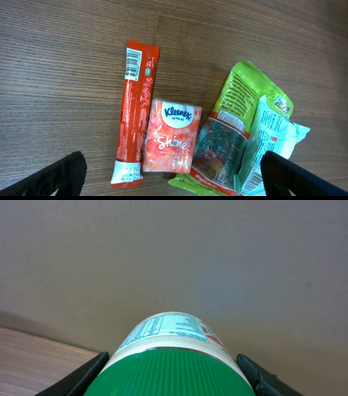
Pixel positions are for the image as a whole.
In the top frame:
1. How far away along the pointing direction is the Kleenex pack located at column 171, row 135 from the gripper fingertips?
0.075 m
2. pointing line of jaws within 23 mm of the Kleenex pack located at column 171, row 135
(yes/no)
no
